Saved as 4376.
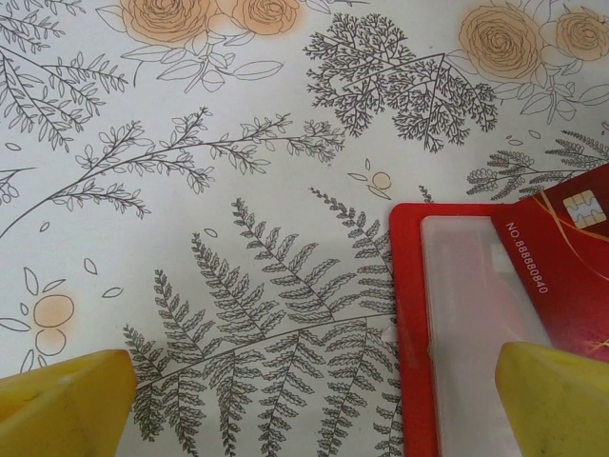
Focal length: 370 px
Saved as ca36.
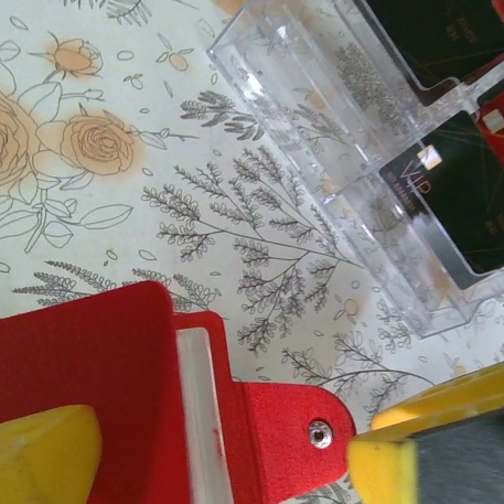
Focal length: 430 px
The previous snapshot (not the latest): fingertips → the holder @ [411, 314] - 5.1 cm
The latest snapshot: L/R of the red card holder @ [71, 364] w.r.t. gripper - Left
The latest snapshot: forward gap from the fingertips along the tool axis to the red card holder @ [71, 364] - 1.0 cm
